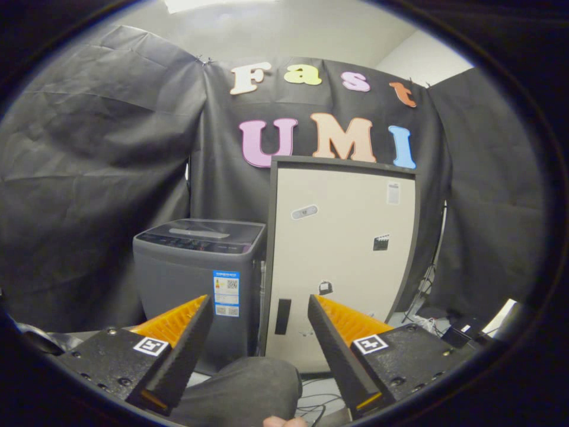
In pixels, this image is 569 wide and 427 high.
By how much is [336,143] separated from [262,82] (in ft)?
0.831

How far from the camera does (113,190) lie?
0.277 meters

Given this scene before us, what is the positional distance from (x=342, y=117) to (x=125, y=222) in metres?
0.536

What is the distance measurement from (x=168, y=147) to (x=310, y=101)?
0.344 m

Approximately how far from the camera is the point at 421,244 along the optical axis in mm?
375

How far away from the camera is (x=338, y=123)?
369mm

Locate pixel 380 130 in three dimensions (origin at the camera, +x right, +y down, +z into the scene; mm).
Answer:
(220, -212, 360)

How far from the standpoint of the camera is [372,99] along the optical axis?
353 millimetres

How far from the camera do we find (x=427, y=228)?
37.0 centimetres

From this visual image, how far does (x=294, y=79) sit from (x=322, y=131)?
0.181 metres

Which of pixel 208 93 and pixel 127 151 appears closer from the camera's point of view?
pixel 127 151

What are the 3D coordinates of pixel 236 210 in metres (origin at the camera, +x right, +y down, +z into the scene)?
(-0.101, -0.007, 0.398)

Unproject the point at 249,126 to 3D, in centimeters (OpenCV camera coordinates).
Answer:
(-7.3, -22.3, 38.6)

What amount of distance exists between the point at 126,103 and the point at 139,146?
0.132 m

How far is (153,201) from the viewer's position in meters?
0.357

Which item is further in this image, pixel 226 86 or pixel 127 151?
pixel 226 86

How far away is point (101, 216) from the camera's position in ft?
0.828

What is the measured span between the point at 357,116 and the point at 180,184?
0.435m

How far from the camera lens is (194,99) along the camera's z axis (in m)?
0.369

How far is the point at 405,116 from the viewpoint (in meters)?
0.348
